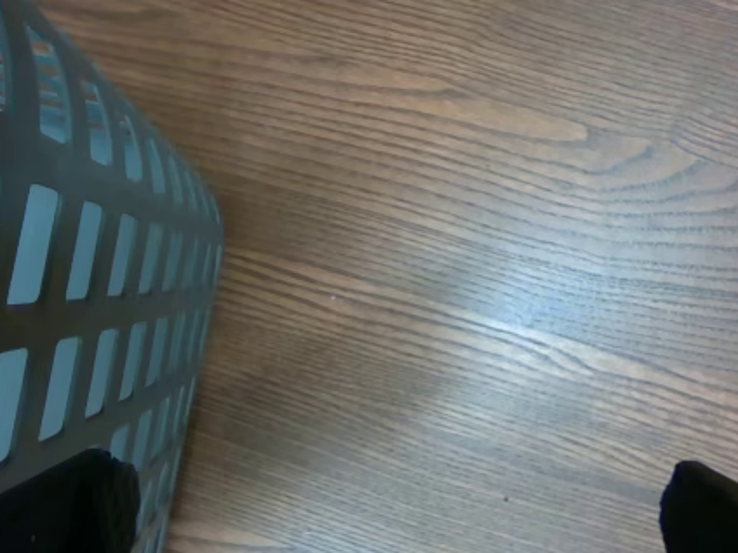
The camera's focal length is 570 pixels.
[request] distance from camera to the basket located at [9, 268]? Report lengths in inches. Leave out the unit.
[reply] 4.8
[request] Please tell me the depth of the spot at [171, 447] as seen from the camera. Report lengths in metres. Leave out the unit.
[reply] 0.291
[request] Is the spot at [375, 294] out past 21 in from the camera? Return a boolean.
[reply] false
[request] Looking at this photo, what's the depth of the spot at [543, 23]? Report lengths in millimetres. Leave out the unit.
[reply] 329
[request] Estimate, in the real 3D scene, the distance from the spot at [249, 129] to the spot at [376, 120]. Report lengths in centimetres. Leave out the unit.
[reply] 7.5
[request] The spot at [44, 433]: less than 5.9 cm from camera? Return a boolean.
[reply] false
